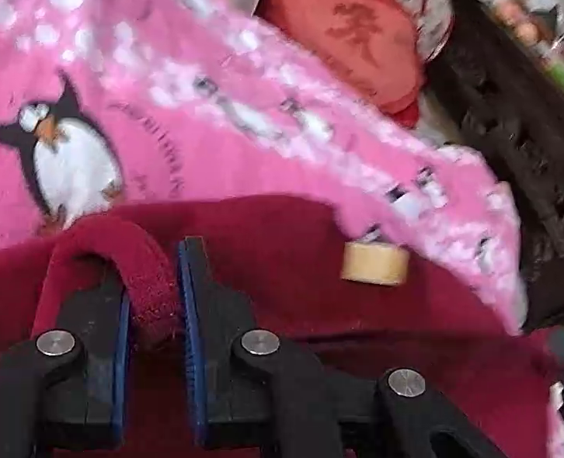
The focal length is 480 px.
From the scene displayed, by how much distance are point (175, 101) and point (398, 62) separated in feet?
2.461

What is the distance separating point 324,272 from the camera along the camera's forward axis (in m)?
0.208

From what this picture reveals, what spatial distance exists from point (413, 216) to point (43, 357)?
1.063 ft

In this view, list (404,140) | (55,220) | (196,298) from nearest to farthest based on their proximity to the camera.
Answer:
(196,298) < (55,220) < (404,140)

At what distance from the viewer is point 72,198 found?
0.418ft

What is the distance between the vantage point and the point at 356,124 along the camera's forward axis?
40.0cm

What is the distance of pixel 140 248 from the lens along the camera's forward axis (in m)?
0.105

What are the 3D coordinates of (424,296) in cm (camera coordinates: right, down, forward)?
(8.6, 4.2, 27.6)

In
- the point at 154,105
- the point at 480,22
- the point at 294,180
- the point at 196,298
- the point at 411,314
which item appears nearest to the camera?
the point at 196,298

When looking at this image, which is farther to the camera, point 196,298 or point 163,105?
point 163,105

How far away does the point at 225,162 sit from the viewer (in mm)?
185

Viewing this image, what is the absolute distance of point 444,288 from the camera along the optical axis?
0.295m

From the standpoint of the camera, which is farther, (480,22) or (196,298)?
(480,22)

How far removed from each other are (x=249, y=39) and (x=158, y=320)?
31.2 centimetres

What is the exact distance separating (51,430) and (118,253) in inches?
1.88

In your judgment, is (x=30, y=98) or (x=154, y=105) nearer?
(x=30, y=98)

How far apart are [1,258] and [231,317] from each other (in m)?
0.064

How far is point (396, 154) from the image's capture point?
440 millimetres

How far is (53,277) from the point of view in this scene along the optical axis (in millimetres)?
113

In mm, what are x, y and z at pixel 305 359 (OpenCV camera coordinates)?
(5, 23, 83)

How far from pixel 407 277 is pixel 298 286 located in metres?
0.101

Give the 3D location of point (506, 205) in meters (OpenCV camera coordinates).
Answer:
(0.380, -0.022, 0.740)

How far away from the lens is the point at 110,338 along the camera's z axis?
0.083 meters
